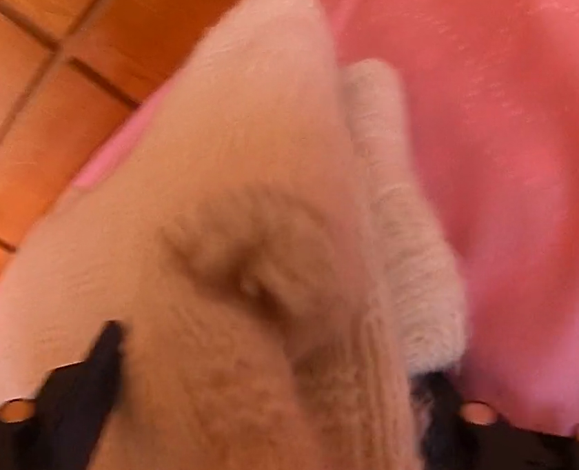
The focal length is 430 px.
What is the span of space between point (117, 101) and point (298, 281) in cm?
54.0

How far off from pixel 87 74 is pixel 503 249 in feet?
1.81

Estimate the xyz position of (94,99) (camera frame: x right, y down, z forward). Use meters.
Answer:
(-0.268, -0.189, 0.528)

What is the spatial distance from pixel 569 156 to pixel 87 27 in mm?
539

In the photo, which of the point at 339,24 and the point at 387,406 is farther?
the point at 339,24

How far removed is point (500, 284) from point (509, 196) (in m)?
0.03

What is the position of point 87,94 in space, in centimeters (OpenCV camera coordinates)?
(-27.6, -19.5, 52.0)

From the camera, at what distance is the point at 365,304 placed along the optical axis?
9.7 cm

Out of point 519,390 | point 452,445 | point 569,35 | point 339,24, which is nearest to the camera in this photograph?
point 452,445

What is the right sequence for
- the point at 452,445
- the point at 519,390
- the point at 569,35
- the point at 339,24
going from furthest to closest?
1. the point at 339,24
2. the point at 569,35
3. the point at 519,390
4. the point at 452,445

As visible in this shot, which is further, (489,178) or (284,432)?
(489,178)

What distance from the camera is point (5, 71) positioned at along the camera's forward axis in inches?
18.46

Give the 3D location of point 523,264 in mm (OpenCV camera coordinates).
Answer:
(70, 9, 114)

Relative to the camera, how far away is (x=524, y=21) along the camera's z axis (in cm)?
15.2

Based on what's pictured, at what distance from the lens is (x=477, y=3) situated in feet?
0.60

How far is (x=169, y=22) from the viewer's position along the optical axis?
468 mm

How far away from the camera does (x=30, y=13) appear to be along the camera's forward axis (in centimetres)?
42.1

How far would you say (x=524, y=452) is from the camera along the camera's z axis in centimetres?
6.7

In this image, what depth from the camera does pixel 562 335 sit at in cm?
9.6

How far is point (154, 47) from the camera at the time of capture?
489 millimetres

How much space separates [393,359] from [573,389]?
0.05 meters

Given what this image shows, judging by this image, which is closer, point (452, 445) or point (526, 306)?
point (452, 445)

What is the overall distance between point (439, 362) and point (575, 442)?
4.1cm
